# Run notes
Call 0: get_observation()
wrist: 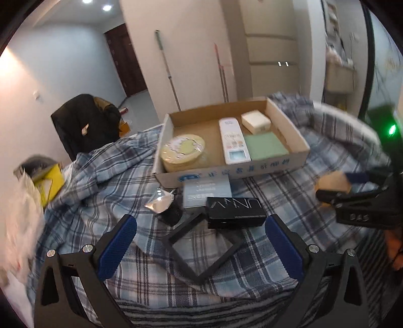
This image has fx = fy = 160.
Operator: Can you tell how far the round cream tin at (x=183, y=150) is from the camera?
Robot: 22 centimeters
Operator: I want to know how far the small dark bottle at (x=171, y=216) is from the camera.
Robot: 19 centimeters
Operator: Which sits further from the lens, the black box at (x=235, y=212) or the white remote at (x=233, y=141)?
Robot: the white remote
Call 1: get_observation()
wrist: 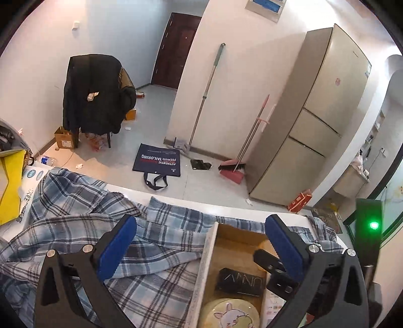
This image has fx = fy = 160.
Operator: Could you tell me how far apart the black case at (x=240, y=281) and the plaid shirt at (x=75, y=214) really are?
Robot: 24 centimeters
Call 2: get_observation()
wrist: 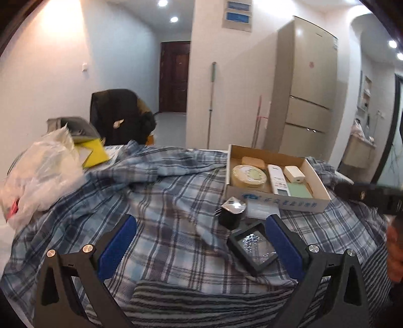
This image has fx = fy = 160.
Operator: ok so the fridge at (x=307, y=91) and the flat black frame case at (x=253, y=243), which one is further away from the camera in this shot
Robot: the fridge
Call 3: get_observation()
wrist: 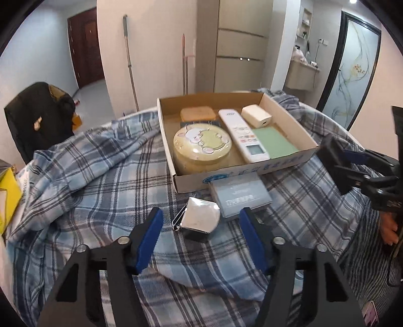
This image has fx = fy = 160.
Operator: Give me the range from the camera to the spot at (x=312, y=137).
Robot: 28 centimeters
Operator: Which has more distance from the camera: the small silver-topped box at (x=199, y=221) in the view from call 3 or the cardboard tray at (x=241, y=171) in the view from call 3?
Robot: the cardboard tray
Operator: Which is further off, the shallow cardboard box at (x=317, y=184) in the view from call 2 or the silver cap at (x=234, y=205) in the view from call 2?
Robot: the shallow cardboard box
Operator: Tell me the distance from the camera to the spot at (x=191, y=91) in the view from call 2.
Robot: 153 centimeters
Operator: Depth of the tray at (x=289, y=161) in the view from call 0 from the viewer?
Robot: 21 centimeters
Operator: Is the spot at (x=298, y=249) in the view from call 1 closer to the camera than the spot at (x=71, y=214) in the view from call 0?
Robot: yep
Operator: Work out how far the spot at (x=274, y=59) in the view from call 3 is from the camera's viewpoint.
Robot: 120 centimeters
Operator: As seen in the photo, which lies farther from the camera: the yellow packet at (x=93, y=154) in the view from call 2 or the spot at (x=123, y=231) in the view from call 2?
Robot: the yellow packet at (x=93, y=154) in the view from call 2
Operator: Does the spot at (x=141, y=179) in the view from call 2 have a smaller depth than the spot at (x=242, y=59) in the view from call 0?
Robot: yep
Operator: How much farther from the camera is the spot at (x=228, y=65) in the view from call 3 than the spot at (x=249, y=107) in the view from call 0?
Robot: 73 centimeters
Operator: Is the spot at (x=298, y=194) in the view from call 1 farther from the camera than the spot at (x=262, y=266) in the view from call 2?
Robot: yep
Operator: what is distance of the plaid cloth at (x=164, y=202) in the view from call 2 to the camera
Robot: 27 centimeters
